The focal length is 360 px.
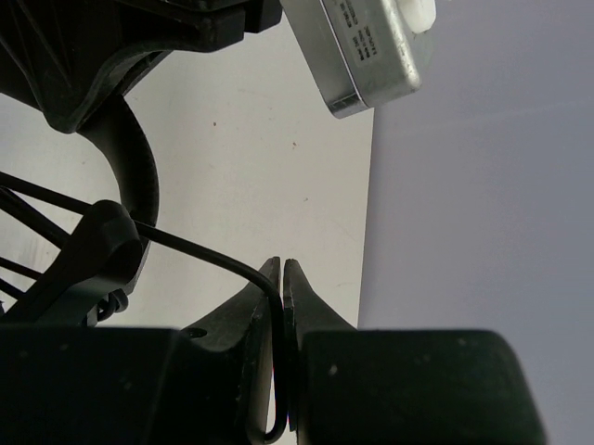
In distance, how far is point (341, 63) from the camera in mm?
87

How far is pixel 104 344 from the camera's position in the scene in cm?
3.4

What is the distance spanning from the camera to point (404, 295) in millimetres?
656

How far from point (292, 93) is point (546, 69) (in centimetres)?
37.6

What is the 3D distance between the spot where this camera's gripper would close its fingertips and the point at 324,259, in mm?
488

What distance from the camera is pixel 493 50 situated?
58.4 centimetres

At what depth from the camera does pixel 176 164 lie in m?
0.45

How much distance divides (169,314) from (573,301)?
1.717 ft

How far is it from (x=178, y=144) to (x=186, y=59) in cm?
10.8

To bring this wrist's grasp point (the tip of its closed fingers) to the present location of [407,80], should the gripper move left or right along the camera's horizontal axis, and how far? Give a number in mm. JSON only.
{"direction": "right", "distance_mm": 32}

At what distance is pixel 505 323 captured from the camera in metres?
0.53

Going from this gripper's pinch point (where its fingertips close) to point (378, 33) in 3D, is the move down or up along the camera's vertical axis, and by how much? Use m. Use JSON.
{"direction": "up", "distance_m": 0.060}

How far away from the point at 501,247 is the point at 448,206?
10.8cm

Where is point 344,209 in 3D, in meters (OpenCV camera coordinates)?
(0.087, -0.035, 0.670)

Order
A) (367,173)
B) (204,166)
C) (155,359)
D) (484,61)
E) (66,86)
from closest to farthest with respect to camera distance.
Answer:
1. (155,359)
2. (66,86)
3. (204,166)
4. (484,61)
5. (367,173)

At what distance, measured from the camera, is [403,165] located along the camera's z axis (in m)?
0.69

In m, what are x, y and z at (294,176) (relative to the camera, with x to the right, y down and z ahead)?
(-0.004, -0.082, 0.582)

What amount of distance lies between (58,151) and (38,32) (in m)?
0.26

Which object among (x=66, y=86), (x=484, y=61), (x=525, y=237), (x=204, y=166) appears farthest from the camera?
(x=484, y=61)

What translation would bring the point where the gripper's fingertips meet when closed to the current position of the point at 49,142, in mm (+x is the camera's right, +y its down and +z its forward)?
(-237, -101, 204)

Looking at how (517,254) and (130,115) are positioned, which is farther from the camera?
(517,254)

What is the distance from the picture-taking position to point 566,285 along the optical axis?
0.48 meters

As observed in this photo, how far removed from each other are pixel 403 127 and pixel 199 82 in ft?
1.31

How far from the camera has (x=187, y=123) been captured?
45.3cm

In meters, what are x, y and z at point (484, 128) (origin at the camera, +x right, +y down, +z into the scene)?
(0.304, -0.161, 0.584)

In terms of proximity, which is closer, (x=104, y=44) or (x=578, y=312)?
(x=104, y=44)

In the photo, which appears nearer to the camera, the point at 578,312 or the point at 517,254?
the point at 578,312
